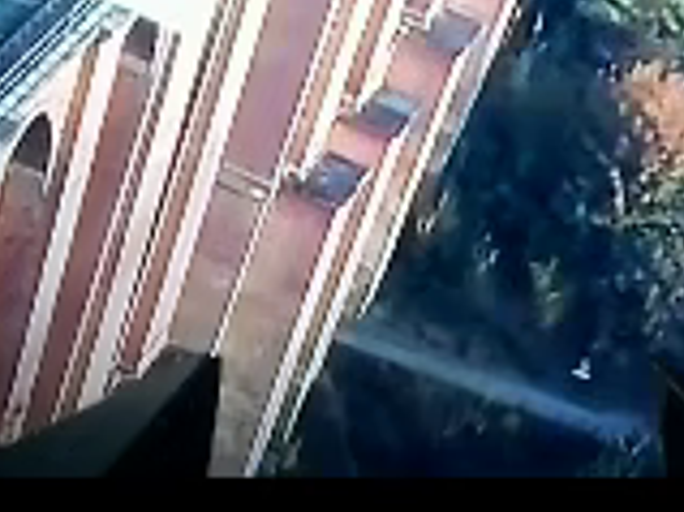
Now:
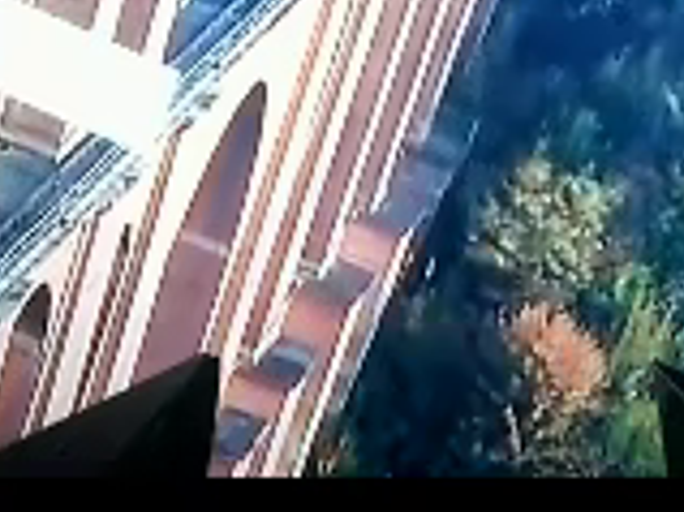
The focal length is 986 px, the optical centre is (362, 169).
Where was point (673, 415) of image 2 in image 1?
on the gripper
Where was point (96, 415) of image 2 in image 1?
on the gripper
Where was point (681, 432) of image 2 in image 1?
on the gripper
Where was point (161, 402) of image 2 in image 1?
on the gripper
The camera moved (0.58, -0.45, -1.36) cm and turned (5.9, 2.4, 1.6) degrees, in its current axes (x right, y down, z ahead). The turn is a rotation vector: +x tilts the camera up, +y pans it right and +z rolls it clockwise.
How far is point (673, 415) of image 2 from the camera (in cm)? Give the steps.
Match in image 1: it moves with the camera, so can't triangulate
Depth by eye ≈ 15.3 cm
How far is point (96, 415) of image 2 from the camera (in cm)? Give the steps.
Match in image 1: it moves with the camera, so can't triangulate
Depth by eye ≈ 13.4 cm
